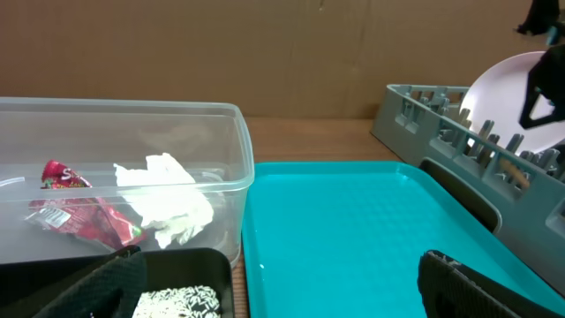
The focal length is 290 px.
The distance from the camera to the spot at pixel column 152, row 268 comes out to 0.242 m.
The depth of the spot at pixel column 79, row 291 is 0.065 m.
A straight line from the spot at pixel column 79, row 291 to the spot at pixel column 369, row 192 would be 0.398 m long.
The spot at pixel column 229, row 94 lies at roughly 0.590 m from the camera.
The distance from the camera to the spot at pixel column 271, row 147 is 0.514 m.
